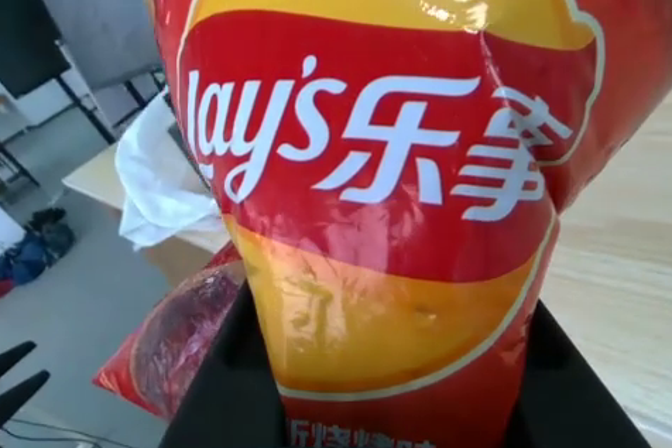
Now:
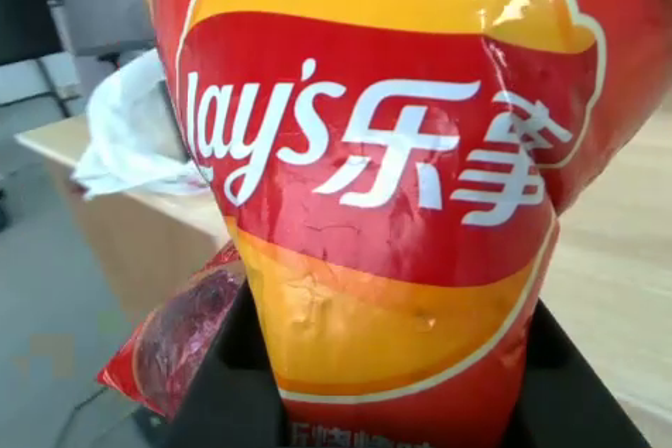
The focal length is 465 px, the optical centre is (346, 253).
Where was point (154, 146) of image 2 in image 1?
[178, 182]
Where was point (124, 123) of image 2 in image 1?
[148, 168]
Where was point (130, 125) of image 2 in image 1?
[153, 168]
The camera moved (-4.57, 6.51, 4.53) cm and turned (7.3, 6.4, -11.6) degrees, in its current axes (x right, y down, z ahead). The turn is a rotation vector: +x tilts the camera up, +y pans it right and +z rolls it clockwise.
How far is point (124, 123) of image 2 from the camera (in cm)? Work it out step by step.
Match in image 1: (148, 168)
Lens distortion: small
Without the rotation = (148, 168) rotated by (-7.3, -6.4, 11.6) degrees = (105, 180)
Shift in y = 180 − 123 = 57 px
Pixels from centre = 180 − 253 = -73 px
Depth = (focal length × move down − pixels from centre × move ahead) / shift = (465 × 6.51 − (-73) × 4.53) / 57 = (3027.15 − (-330.69)) / 57 = 3357.84 / 57 = 58.9 cm
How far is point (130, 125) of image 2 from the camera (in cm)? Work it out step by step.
Match in image 1: (153, 168)
Lens distortion: small
Without the rotation = (153, 168) rotated by (-7.3, -6.4, 11.6) degrees = (110, 182)
Shift in y = 182 − 125 = 57 px
Pixels from centre = 182 − 253 = -71 px
Depth = (focal length × move down − pixels from centre × move ahead) / shift = (465 × 6.51 − (-71) × 4.53) / 57 = (3027.15 − (-321.63)) / 57 = 3348.78 / 57 = 58.8 cm
